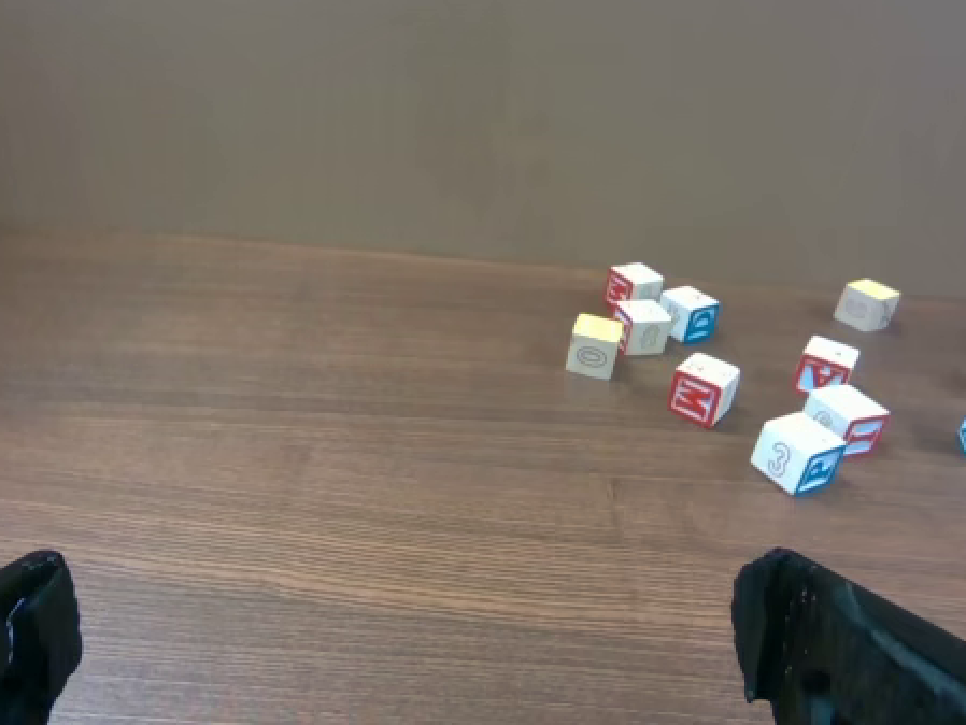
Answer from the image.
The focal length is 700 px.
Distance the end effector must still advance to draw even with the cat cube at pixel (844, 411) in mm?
265
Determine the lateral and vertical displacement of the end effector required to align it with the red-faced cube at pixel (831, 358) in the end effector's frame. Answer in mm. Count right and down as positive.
266, 134
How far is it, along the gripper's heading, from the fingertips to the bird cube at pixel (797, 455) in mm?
231
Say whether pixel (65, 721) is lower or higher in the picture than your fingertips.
lower
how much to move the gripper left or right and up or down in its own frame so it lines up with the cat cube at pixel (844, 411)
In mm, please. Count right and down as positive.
242, 137
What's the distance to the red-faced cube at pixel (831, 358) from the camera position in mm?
446
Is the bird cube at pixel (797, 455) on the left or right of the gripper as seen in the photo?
right
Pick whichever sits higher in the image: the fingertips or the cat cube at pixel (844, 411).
the cat cube at pixel (844, 411)
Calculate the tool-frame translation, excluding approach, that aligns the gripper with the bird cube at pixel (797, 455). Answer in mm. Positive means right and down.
199, 142
